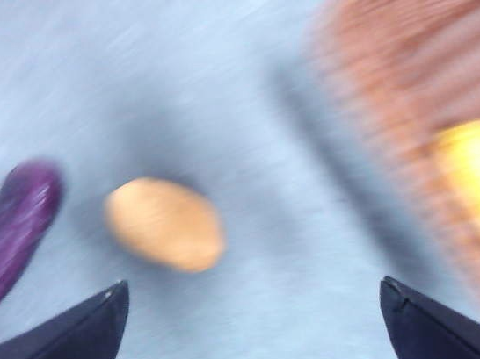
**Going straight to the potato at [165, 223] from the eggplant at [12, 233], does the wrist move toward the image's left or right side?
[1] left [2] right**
2

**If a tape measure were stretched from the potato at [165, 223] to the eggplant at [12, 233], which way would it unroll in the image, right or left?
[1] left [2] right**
1

